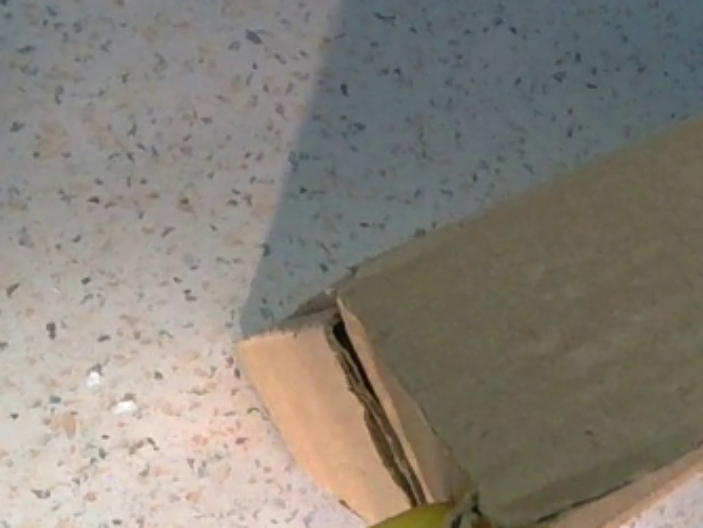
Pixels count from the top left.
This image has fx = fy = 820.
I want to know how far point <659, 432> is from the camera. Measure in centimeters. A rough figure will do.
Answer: 9
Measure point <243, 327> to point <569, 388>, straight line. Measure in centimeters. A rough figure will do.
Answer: 15
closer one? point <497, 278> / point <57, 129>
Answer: point <497, 278>
